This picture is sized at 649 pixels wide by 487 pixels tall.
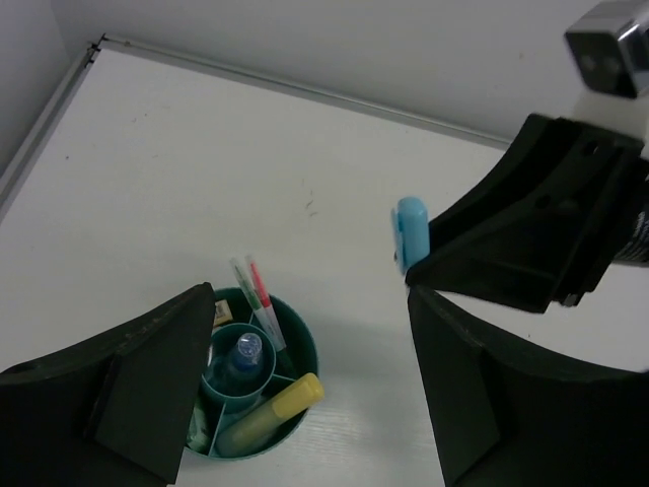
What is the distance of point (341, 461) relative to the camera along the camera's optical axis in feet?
1.357

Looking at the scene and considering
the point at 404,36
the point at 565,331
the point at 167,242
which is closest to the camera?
the point at 167,242

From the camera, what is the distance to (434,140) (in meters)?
0.713

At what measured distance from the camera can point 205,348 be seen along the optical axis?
0.140 metres

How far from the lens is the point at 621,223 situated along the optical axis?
0.656 ft

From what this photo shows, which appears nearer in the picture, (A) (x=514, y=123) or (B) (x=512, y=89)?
(B) (x=512, y=89)

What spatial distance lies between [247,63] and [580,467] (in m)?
0.762

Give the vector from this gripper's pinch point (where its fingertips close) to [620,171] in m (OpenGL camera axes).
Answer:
(0.146, 0.053, -0.039)

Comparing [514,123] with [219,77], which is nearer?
[219,77]

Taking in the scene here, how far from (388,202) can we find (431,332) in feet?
1.656

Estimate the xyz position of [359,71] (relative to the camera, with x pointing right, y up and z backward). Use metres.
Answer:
(0.056, 0.309, -0.709)

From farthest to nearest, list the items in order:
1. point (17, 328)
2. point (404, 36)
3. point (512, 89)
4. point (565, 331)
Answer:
1. point (512, 89)
2. point (404, 36)
3. point (565, 331)
4. point (17, 328)

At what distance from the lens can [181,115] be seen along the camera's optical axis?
59.2cm

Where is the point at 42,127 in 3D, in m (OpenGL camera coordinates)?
(-0.414, 0.169, -0.568)

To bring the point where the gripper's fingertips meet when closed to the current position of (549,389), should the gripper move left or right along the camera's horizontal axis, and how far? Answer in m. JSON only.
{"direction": "right", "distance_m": 0.038}

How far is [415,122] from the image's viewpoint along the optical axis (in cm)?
73.1

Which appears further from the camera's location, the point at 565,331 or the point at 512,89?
the point at 512,89

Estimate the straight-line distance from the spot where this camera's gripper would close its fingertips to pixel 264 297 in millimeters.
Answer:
237

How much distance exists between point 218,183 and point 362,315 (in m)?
0.266

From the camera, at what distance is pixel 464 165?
27.51 inches

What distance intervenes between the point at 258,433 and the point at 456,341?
0.991 feet

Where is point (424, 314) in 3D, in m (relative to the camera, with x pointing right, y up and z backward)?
(0.031, -0.022, -0.128)

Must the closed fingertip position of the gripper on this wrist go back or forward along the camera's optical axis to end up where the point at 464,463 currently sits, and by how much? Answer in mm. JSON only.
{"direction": "back", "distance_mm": 57}

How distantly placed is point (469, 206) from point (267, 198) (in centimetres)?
36.4

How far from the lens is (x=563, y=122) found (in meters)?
0.224

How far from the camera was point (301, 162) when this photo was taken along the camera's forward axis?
0.607 m

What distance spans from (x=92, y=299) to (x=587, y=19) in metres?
0.489
